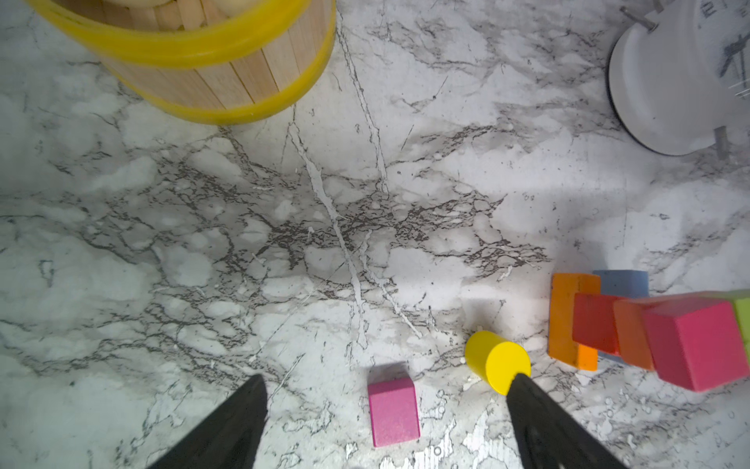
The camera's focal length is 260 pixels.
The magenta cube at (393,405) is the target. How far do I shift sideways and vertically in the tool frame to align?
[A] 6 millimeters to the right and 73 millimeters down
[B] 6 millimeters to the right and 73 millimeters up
A
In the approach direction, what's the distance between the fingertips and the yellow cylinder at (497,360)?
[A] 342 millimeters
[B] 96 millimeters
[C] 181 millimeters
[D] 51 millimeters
D
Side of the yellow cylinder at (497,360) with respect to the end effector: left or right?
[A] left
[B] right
B
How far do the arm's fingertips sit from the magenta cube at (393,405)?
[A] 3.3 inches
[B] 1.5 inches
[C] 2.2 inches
A
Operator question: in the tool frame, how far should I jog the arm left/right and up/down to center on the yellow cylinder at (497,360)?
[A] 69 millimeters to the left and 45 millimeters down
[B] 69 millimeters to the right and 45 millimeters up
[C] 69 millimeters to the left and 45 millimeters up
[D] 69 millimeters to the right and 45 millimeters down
D
